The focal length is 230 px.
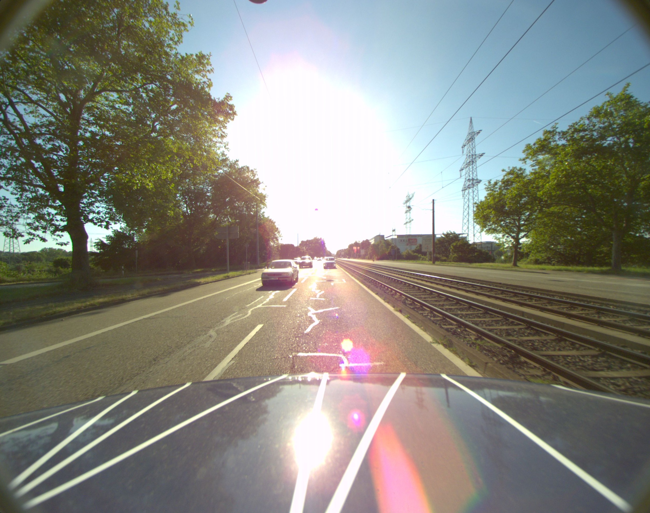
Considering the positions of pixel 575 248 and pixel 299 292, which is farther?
pixel 575 248

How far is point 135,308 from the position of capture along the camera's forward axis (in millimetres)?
8058

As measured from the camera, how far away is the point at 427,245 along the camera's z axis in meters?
51.4

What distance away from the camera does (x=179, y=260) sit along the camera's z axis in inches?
1360

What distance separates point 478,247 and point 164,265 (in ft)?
214

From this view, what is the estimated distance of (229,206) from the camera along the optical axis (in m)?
30.5

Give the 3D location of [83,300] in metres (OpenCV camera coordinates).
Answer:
(-9.95, 1.71, 9.35)

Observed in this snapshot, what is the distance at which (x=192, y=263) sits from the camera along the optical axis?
110ft

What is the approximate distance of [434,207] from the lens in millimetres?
41598

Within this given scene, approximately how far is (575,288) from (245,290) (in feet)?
52.7

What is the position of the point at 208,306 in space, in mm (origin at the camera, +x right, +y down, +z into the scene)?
(-4231, 1704, 8212)

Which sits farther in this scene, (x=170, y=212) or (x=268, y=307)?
(x=170, y=212)

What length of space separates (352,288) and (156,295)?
354 inches

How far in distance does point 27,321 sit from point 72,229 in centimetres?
685

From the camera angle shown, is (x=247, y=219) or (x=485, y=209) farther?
(x=247, y=219)

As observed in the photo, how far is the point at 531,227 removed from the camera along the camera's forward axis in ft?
99.1

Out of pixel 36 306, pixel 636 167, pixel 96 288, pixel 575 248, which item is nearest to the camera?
pixel 36 306

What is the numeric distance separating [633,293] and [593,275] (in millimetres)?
11315

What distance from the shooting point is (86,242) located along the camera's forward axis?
11.8 meters

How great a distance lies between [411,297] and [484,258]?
183 ft

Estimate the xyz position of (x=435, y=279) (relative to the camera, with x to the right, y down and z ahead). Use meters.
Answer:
(7.53, 1.41, 15.77)

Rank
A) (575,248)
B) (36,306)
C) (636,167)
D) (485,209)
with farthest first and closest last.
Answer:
(575,248) > (485,209) > (636,167) > (36,306)

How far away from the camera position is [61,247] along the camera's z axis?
12563 mm
